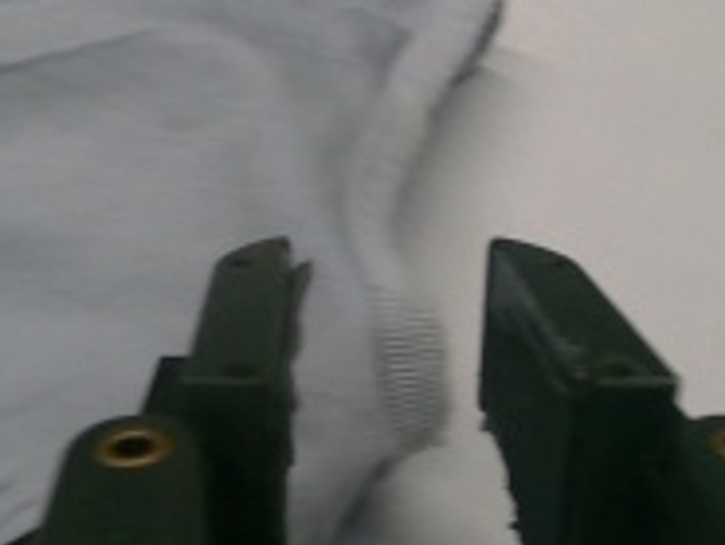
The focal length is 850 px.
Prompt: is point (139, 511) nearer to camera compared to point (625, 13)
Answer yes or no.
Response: yes

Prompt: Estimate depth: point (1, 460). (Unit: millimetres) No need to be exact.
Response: 148

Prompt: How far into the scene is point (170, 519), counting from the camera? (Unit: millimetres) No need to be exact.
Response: 60

